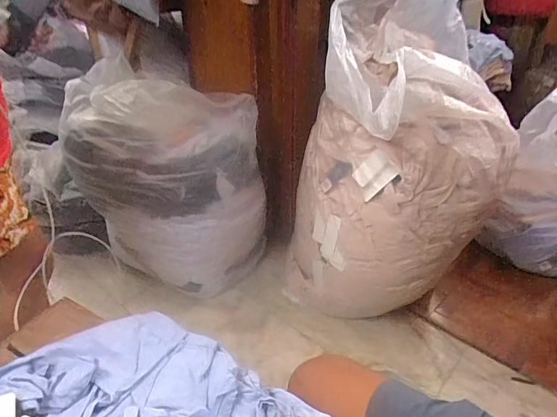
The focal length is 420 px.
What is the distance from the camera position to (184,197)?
1.194 meters

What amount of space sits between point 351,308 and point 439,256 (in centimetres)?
29.7

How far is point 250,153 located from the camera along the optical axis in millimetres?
1265

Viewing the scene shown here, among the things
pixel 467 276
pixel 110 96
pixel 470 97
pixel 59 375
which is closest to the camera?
pixel 59 375

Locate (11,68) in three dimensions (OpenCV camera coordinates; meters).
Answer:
(-0.905, -0.477, 1.438)

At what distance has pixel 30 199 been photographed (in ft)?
4.675

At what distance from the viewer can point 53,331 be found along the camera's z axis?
70.9cm

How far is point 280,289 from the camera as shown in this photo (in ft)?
4.501

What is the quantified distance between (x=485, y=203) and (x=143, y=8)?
0.969 metres

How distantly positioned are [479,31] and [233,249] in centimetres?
107.5

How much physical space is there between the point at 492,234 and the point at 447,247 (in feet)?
1.550

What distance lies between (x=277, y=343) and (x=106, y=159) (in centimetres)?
72.1

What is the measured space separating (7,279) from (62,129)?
0.525 metres

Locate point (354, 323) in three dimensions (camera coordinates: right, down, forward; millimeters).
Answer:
(230, 349, 1287)

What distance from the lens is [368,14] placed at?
3.552 feet

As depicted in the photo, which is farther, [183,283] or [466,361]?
[183,283]

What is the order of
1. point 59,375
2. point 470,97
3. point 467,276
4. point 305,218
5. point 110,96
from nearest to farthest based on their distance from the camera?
point 59,375 < point 470,97 < point 110,96 < point 305,218 < point 467,276

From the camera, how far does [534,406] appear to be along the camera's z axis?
1.077 m

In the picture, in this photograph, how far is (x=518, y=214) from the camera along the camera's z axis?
142.6 centimetres

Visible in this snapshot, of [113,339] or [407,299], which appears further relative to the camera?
[407,299]

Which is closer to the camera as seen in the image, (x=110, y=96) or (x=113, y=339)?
(x=113, y=339)

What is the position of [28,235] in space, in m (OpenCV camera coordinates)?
(-0.476, 0.052, 0.806)

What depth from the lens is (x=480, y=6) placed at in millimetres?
1401
